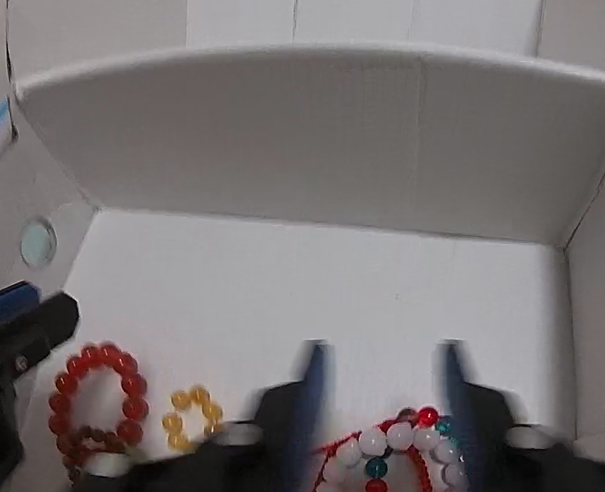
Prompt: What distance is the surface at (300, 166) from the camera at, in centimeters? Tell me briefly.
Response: The camera is separated from the surface at (300, 166) by 21.9 centimeters.

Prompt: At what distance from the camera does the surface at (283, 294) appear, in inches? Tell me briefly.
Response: The estimated depth of the surface at (283, 294) from the camera is 9.4 inches.

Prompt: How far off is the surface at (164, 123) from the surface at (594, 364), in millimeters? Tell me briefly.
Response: The distance separating the surface at (594, 364) and the surface at (164, 123) is roughly 241 millimeters.

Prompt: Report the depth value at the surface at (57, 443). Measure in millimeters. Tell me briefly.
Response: From the lens, the surface at (57, 443) is about 199 millimeters away.

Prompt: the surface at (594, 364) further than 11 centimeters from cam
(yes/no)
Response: yes

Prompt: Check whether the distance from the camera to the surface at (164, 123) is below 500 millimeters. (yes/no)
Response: yes

